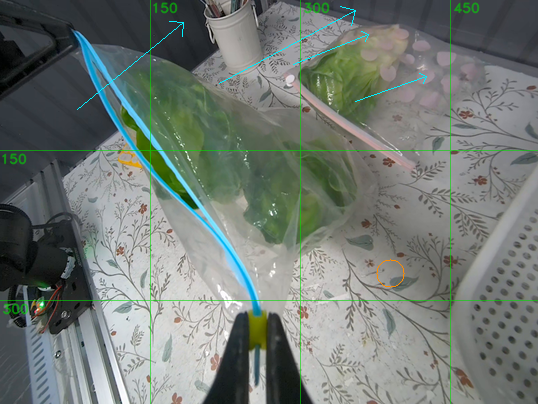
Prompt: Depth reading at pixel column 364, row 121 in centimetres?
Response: Roughly 31.7 cm.

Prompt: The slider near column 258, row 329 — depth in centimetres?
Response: Roughly 8.8 cm.

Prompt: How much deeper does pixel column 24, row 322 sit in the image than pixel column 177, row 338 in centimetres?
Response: Roughly 6.4 cm.

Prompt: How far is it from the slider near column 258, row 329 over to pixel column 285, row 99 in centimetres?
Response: Roughly 43.1 cm.

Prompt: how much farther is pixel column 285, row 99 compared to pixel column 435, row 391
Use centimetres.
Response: Roughly 21.5 cm.

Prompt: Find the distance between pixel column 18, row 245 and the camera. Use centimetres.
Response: Roughly 30.5 cm.

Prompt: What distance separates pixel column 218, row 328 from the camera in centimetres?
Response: Roughly 30.0 cm.

